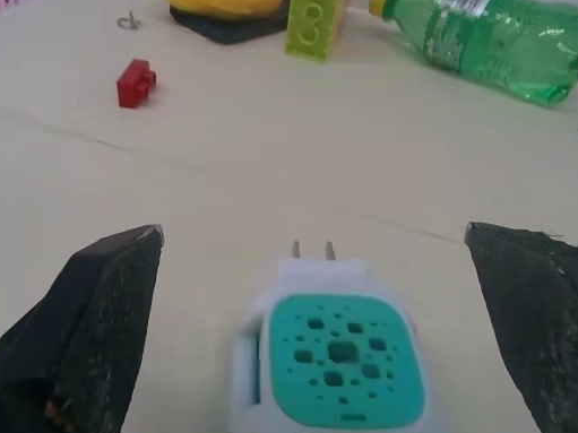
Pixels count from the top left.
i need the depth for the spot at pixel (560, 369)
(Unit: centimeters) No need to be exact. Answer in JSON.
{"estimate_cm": 7}
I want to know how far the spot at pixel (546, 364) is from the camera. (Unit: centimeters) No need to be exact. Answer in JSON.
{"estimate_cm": 8}
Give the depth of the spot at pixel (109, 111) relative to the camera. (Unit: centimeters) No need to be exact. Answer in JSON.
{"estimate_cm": 26}
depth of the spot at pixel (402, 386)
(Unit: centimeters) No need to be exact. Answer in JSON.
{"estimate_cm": 11}
